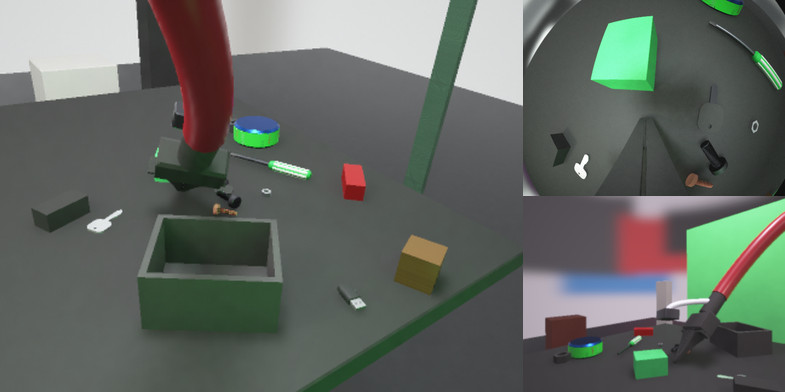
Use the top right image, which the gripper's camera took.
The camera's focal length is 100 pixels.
- Tool tip moves 3 cm along its heading. Still short of the block near (627,55) afterwards? (Y/N)
- N
- Gripper pointing at the block near (627,55) with under 4 cm of offset from its axis? (Y/N)
- N
- The screwdriver near (747,49) is how far from the camera? Reply in plain English.
- Estimated at 6.8 cm.
- How far is the screwdriver near (747,49) laterally from where the fingertips are? Reply in plain English.
- 12.7 cm right, roughly.
